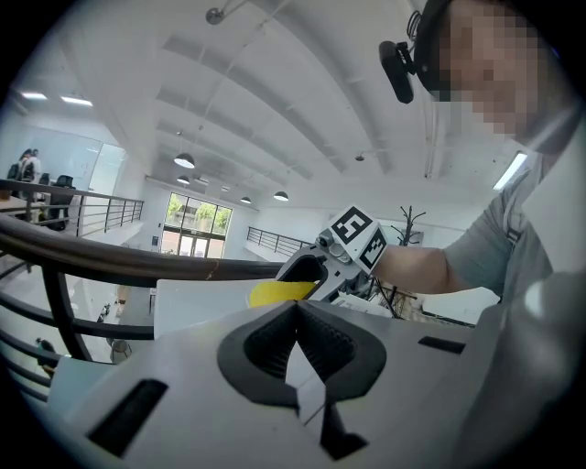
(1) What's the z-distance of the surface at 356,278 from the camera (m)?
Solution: 0.19 m
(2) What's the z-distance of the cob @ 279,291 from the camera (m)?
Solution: 0.18 m
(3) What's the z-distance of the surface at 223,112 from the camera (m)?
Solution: 2.60 m
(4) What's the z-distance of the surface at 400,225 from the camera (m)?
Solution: 4.19 m
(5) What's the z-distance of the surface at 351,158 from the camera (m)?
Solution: 3.66 m
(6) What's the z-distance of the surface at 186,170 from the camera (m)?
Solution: 4.68 m
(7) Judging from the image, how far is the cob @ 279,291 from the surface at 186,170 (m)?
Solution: 6.94 m
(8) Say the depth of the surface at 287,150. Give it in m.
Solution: 4.02 m
